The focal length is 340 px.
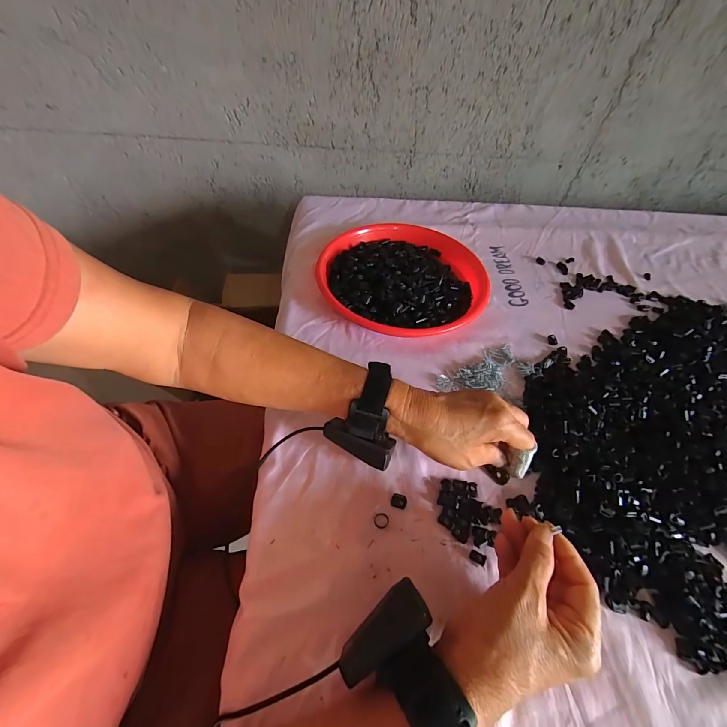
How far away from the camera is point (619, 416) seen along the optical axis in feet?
1.295

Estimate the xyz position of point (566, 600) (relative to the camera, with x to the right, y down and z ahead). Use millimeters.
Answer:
(145, 170, 248)

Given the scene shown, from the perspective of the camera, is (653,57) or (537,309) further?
(653,57)

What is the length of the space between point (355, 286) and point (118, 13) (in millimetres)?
658

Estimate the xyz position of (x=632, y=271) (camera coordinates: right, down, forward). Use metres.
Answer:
(0.466, -0.160, 0.591)

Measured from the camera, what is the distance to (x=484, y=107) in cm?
74.5

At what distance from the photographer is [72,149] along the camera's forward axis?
29.76 inches

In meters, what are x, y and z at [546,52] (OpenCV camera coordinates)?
(0.360, -0.613, 0.669)

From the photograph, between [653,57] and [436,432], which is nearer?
[436,432]

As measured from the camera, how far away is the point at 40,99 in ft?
2.240

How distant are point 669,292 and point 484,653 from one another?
633mm

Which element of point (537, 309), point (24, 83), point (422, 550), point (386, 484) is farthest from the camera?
point (24, 83)

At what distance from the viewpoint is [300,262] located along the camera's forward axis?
554 millimetres

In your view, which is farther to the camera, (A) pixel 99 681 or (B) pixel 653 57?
(B) pixel 653 57

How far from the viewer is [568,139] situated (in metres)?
0.799

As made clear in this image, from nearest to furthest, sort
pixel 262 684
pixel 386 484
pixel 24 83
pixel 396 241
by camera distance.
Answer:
pixel 262 684, pixel 386 484, pixel 396 241, pixel 24 83

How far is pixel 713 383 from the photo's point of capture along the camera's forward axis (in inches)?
17.47

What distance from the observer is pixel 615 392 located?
411 mm

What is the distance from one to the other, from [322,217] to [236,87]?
13.23 inches

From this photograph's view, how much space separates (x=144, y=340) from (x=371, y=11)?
0.727m

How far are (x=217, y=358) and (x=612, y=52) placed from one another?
3.128ft

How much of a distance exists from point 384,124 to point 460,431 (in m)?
0.745

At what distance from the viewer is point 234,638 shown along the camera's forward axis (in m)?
0.271
